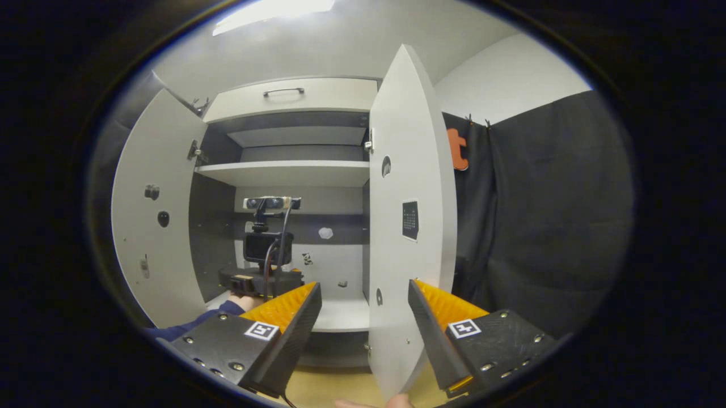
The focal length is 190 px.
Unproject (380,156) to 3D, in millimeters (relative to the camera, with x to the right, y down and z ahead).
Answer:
(30, -103, 309)

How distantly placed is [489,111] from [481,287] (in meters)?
1.259

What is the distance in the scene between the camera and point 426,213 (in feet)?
0.505

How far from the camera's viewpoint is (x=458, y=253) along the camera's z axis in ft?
2.619

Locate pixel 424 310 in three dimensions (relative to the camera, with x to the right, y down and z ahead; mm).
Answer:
(39, 74, 96)

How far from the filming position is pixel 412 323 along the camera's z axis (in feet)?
0.529

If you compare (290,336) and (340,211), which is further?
(340,211)

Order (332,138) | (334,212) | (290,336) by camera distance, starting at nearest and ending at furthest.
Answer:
(290,336) < (332,138) < (334,212)

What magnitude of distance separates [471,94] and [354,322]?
5.532 ft

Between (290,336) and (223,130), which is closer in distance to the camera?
(290,336)

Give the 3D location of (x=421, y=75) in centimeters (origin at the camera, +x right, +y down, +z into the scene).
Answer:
(6.5, -17.0, 14.7)

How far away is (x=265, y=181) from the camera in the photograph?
52.3cm

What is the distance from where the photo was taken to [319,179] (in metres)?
0.520

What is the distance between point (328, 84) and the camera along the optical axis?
0.394 m

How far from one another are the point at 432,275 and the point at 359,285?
0.651m

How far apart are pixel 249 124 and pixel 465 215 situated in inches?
38.38

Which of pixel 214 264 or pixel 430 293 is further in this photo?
pixel 214 264

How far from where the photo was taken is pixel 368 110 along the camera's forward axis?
1.302 ft

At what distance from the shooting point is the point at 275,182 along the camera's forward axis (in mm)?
554

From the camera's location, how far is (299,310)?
0.310ft

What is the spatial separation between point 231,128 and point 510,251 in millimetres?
1290

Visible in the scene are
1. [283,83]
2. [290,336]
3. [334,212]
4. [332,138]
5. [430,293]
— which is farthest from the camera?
[334,212]

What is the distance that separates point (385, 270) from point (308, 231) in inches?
19.24
